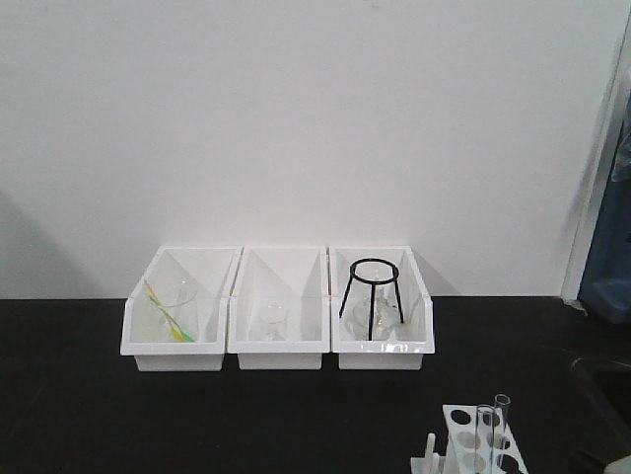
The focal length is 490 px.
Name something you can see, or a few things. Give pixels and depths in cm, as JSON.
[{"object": "small clear glass dish", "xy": [271, 319], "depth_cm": 87.4}, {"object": "clear glass beaker", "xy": [177, 295], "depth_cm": 92.5}, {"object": "grey-blue pegboard drying rack", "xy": [604, 293], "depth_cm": 88.5}, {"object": "yellow green stirring rod", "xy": [175, 331], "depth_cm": 83.7}]
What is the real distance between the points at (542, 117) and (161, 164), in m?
0.662
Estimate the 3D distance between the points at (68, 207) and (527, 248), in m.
0.863
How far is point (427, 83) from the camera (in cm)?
79.8
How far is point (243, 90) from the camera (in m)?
0.799
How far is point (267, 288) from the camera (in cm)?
94.1
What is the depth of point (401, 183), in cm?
86.4
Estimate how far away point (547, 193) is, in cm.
88.3
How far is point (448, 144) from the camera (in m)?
0.840
